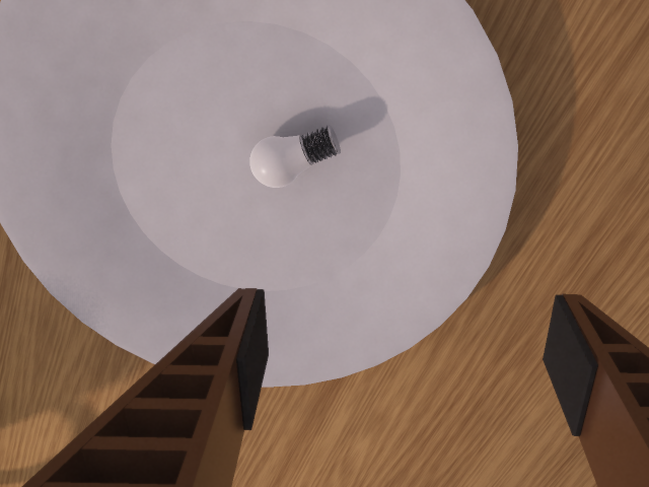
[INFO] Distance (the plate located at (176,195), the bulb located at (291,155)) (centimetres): 5.7
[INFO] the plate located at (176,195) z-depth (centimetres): 25.3
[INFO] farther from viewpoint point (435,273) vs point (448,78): point (435,273)
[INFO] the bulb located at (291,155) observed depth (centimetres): 22.5
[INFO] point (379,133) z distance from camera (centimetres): 23.6
